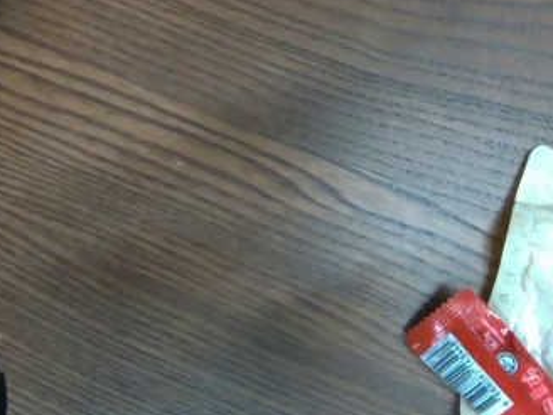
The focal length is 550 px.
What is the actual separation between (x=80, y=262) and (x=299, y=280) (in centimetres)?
9.1

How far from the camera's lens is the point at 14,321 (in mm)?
229

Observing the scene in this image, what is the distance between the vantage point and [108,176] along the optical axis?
0.750 ft

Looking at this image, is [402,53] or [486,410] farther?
[402,53]

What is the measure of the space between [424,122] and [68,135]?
14.8 cm

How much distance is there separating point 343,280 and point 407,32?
0.11m

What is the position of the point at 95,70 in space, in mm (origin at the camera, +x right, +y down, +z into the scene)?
(-76, -58, 230)

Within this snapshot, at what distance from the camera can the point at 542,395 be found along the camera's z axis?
0.20m

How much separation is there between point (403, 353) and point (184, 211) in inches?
4.16

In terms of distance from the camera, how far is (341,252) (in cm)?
22.3

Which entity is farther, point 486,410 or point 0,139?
point 0,139

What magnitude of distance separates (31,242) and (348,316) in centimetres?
13.5

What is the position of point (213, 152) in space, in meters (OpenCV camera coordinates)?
(-0.026, -0.023, 0.227)

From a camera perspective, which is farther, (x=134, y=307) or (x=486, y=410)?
(x=134, y=307)

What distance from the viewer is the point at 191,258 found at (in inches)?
8.90

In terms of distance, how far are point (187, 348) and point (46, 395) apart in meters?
0.06

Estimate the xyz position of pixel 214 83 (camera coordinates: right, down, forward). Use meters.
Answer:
(-0.026, -0.052, 0.228)

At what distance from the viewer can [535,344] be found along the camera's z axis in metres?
0.20

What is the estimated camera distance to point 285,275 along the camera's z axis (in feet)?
0.73

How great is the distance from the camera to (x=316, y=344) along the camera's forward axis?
0.22m

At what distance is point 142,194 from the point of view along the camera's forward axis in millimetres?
228
